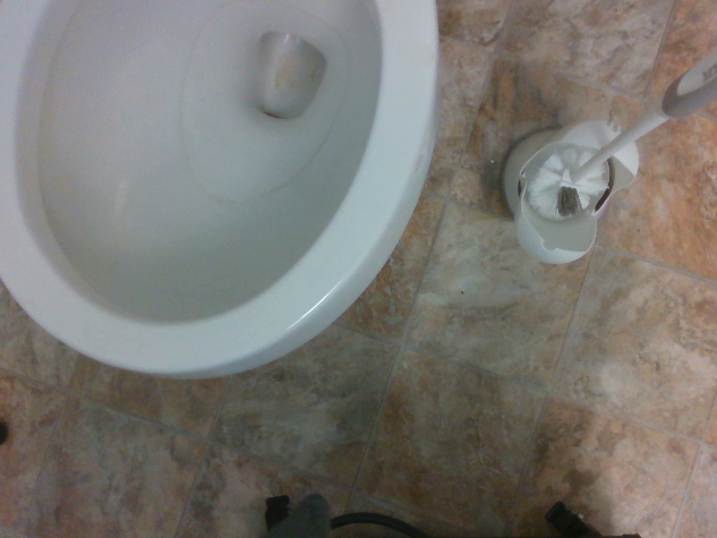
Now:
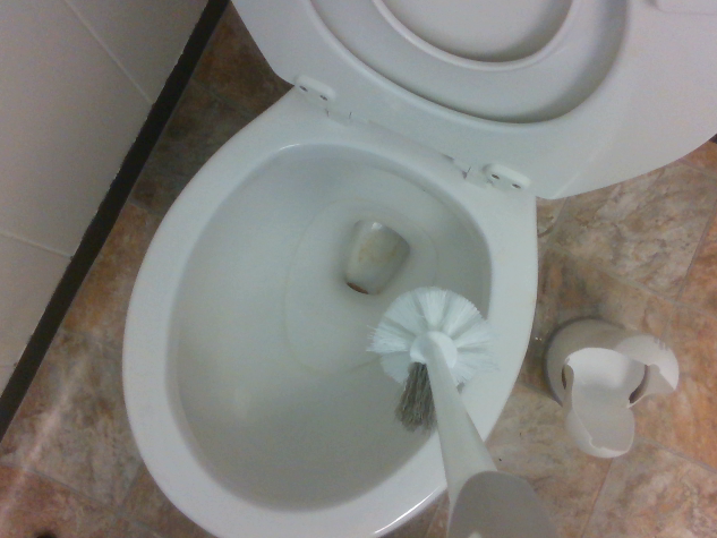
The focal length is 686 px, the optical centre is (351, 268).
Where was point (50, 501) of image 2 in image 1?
out of view
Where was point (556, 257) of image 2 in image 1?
[506, 66]
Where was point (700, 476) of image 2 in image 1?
[685, 284]
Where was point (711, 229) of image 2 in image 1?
[678, 11]
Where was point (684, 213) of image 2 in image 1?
out of view
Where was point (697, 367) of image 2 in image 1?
[672, 167]
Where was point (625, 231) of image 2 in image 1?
[582, 26]
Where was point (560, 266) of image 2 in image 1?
[511, 76]
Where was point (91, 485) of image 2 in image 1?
[35, 368]
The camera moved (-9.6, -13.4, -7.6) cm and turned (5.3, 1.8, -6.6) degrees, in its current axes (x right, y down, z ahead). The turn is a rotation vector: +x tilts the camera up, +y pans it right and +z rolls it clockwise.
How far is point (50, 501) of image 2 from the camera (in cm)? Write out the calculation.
In image 1: out of view, so can't triangulate
Depth: about 93.5 cm
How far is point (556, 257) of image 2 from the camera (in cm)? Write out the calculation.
In image 1: (506, 66)
Lens distortion: small
Corrected for the turn = (506, 66) rotated by (-5.3, -1.8, 6.6) degrees = (498, 152)
Disparity in y = 152 - 257 = -105 px
Pixels from centre = 152 - 268 = -116 px
Depth = (focal length * move down - pixels from centre * move ahead) / disparity = (686 * (-13.4) - (-116) * (-7.6)) / (-105) = (-9192.4 - 881.6) / (-105) = -10074 / (-105) = 95.9 cm
